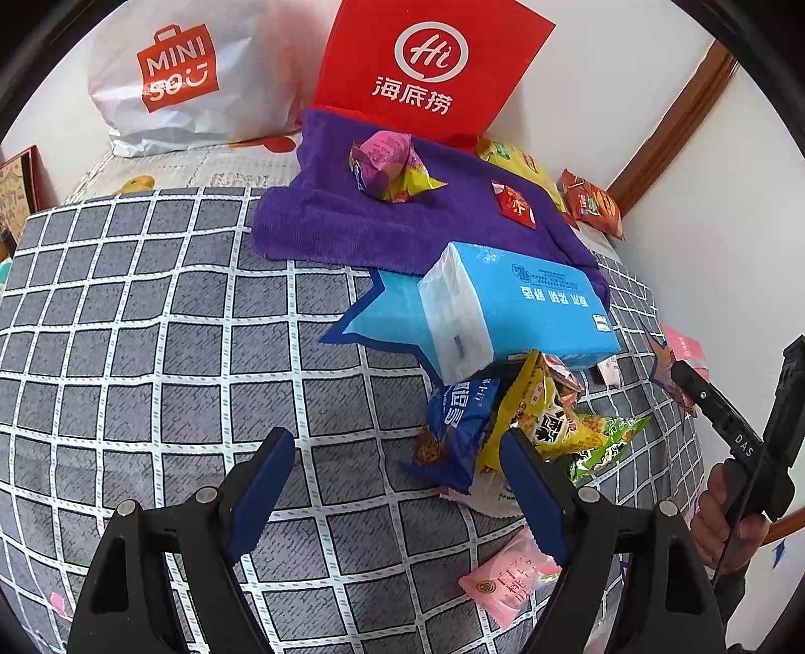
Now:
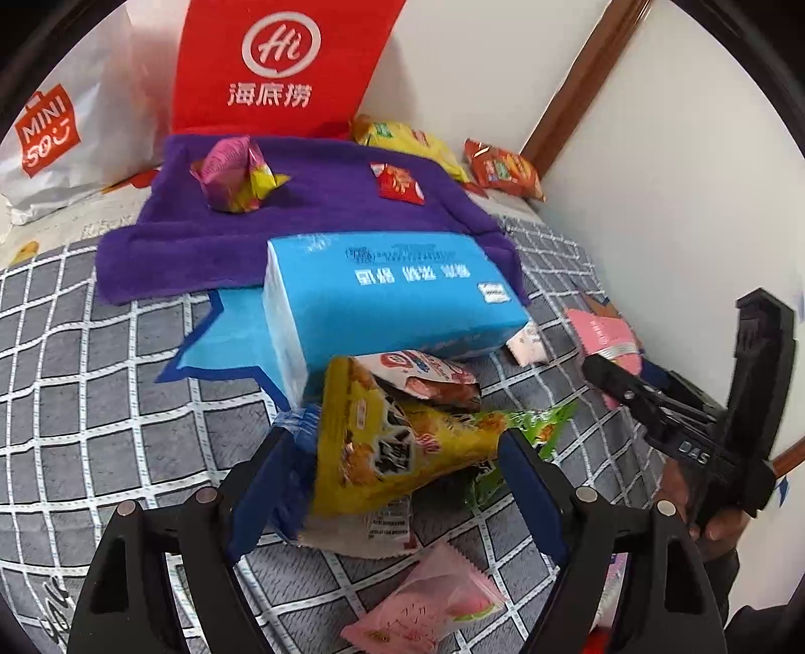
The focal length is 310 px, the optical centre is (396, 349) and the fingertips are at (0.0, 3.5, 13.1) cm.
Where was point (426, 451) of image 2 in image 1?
[569, 429]
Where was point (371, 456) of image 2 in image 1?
[535, 425]
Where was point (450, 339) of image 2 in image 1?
[570, 354]
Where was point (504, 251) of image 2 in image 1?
[601, 287]
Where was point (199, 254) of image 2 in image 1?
[371, 234]
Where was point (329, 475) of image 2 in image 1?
[496, 437]
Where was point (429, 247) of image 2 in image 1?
[561, 277]
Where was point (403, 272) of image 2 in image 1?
[549, 294]
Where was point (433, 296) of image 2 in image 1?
[566, 318]
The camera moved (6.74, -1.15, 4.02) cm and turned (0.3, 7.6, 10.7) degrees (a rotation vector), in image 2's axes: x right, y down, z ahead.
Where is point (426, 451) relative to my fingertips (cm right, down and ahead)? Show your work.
Match in image 1: (569, 429)
Lens distortion: too large to triangulate
Depth by eye ≈ 11.3 cm
Right of the camera ≈ 1.1 cm
Down from the camera ≈ 3.9 cm
From the fingertips = (right, down, depth) − fingertips = (1.1, 3.9, 11.3) − (0.0, 3.5, 13.1) = (1.1, 0.4, -1.8) cm
If I closed now, would that point be between the fingertips? yes
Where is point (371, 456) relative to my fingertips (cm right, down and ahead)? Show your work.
Match in image 1: (535, 425)
Lens distortion: too large to triangulate
Depth by eye ≈ 11.2 cm
Right of the camera ≈ -1.0 cm
Down from the camera ≈ 4.0 cm
From the fingertips = (right, down, depth) − fingertips = (-1.0, 4.0, 11.2) − (0.0, 3.5, 13.1) = (-1.0, 0.5, -1.9) cm
If I closed now, would that point be between the fingertips? yes
